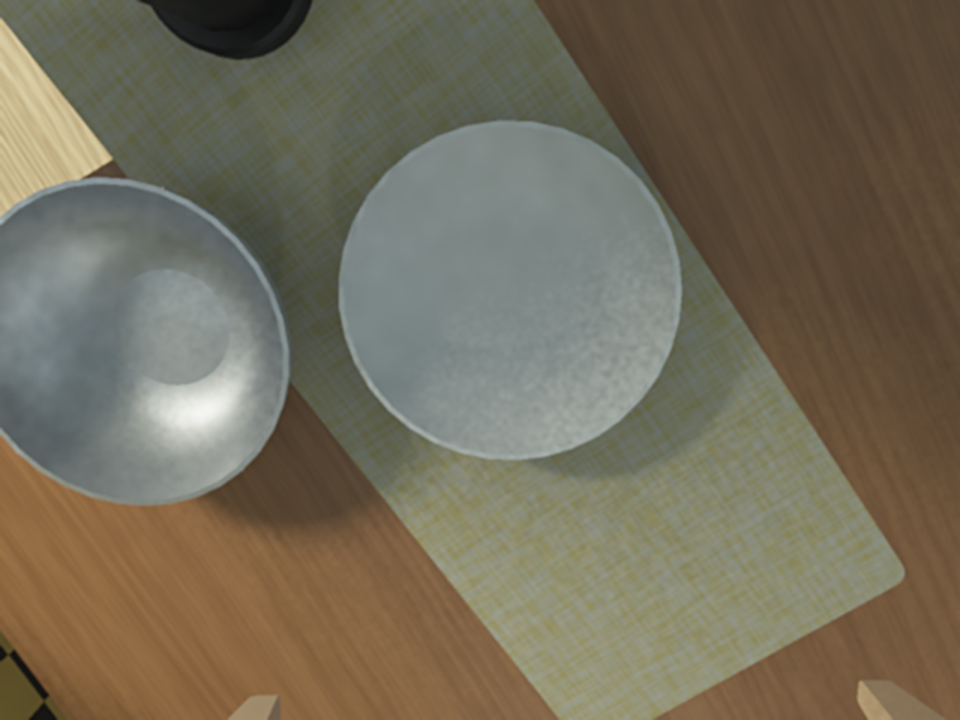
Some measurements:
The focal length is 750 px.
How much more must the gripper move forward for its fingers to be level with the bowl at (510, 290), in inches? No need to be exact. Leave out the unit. 13
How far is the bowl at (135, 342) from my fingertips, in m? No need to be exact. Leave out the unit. 0.41
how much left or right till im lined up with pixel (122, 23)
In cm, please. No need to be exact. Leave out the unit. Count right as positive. -21
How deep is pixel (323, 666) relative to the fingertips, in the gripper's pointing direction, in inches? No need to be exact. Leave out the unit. 13
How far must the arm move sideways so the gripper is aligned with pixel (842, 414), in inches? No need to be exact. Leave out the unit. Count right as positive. 8
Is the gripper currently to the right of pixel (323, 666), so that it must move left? Yes.
